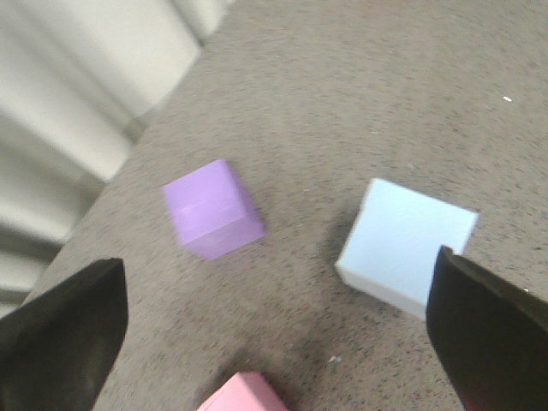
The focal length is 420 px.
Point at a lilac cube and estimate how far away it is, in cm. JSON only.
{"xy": [216, 217], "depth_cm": 33.7}
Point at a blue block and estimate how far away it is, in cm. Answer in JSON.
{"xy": [402, 227], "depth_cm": 23.8}
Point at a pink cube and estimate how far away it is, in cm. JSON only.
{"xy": [246, 393], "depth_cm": 28.2}
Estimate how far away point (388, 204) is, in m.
0.245
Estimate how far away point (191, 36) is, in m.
0.492
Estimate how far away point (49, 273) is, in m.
0.425
